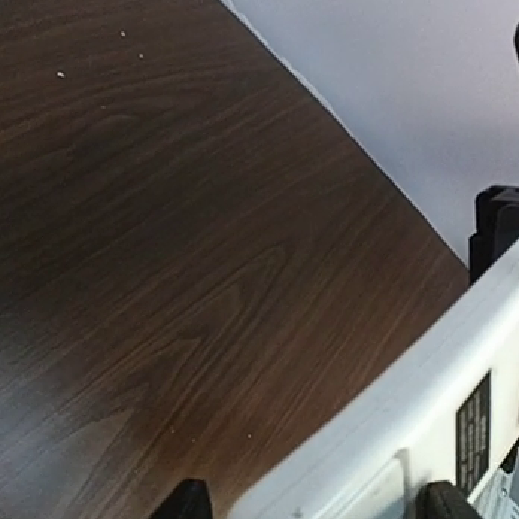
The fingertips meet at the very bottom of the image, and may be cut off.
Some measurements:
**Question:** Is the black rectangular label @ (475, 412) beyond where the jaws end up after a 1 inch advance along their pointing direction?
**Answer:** nope

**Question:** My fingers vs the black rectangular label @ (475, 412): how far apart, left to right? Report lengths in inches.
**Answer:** 1.4 inches to the right

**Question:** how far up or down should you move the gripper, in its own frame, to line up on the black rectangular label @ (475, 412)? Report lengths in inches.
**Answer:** 0.5 inches up

